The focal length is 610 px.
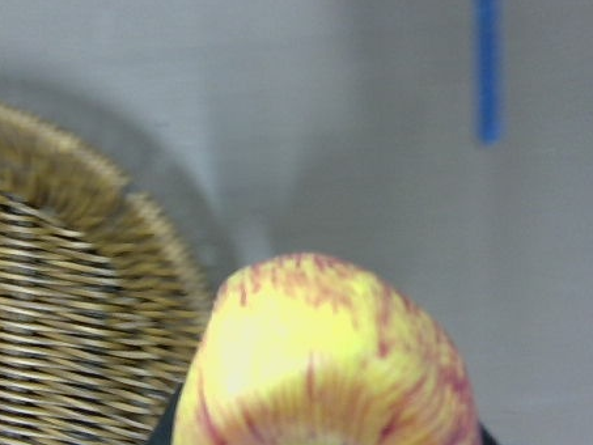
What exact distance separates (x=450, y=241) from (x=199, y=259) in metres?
0.108

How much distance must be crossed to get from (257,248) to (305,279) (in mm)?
137

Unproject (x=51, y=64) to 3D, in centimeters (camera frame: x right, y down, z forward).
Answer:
(-10.2, -6.6, 24.6)

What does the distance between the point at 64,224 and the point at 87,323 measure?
0.044 metres

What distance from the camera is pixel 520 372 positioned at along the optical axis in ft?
0.905

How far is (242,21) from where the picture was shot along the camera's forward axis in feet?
0.821

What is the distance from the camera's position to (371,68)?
0.841ft

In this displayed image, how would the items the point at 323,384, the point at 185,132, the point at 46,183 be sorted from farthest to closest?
the point at 185,132 > the point at 46,183 > the point at 323,384

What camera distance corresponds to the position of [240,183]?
257 millimetres

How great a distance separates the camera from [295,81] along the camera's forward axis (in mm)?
255

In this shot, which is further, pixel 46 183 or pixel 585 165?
pixel 585 165

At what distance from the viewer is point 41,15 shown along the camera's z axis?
0.799ft

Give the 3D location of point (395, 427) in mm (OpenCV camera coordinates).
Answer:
(17, 36, 109)

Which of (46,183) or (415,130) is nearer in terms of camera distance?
(46,183)

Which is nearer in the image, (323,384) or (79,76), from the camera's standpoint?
(323,384)

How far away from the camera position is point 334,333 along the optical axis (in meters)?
0.113

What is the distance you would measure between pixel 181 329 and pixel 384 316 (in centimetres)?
13.5

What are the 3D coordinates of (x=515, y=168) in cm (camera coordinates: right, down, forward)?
(9.3, -2.3, 26.5)

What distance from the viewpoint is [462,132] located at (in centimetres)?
26.2

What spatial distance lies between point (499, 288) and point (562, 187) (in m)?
0.050

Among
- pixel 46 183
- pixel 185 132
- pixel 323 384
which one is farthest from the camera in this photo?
pixel 185 132

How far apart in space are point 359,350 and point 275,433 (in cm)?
2.1

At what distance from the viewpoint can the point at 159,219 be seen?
0.215 meters
